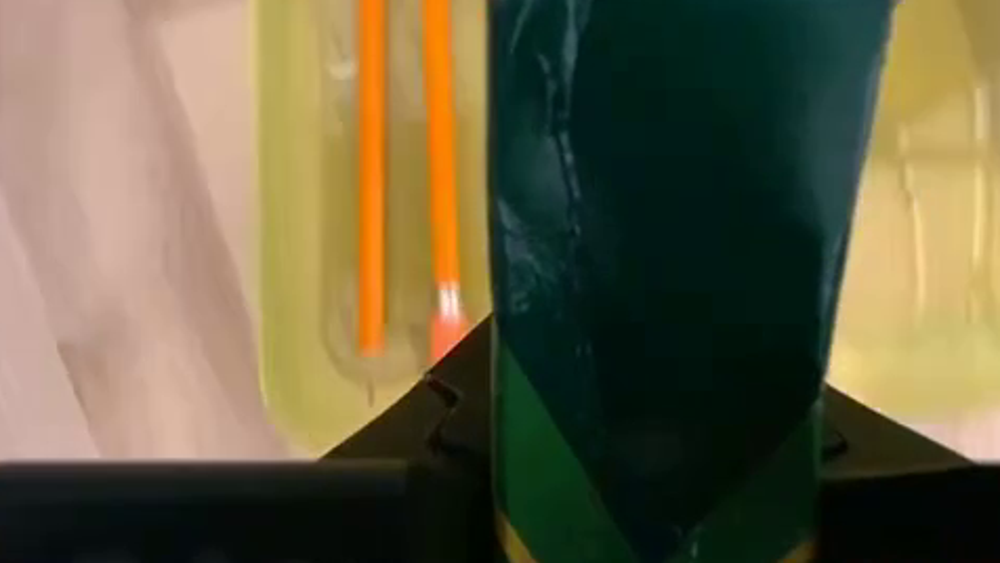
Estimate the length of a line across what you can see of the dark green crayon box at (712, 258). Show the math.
Actual size ≈ 2.9 cm
Opposite edges: (490, 224), (840, 279)
Size in pixels = √((840 − 490)² + (279 − 224)²) = 354 px
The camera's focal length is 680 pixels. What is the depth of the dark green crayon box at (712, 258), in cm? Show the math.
Distance from the camera = focal length × actual size / size in pixels = 680 × 2.9 / 354 = 5.6 cm
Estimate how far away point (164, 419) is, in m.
0.194
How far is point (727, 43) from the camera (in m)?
0.050
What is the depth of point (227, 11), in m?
0.190
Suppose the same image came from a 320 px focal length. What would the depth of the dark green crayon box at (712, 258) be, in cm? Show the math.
Distance from the camera = focal length × actual size / size in pixels = 320 × 2.9 / 354 = 2.6 cm
